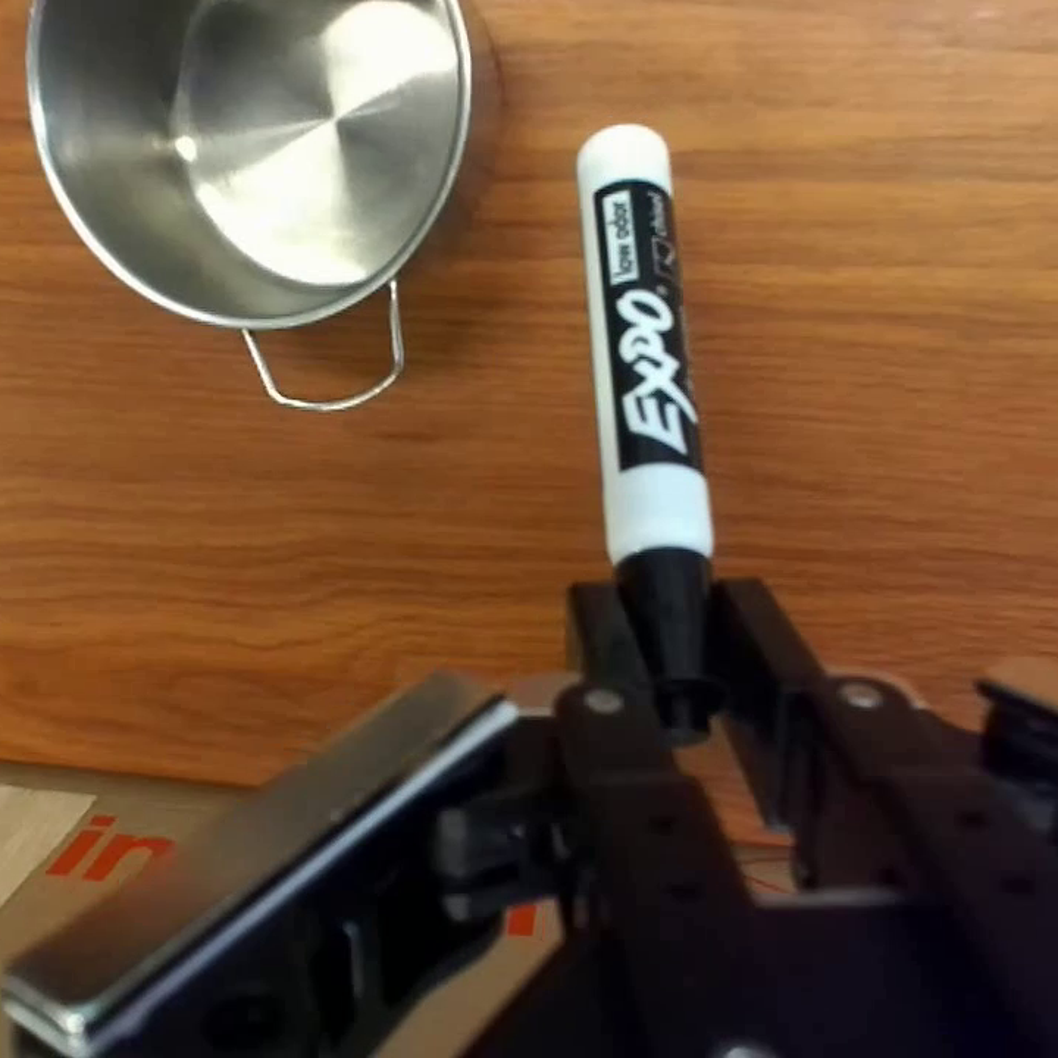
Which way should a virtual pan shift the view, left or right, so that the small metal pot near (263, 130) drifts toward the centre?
Left

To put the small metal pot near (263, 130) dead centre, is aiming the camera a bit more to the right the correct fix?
No

